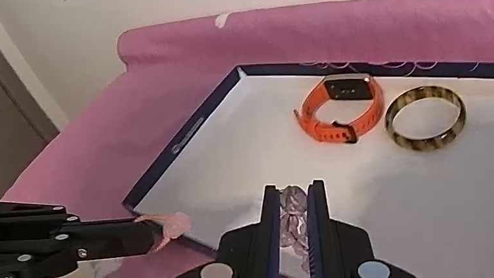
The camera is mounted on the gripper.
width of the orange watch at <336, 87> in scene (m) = 0.069
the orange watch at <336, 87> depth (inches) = 13.3
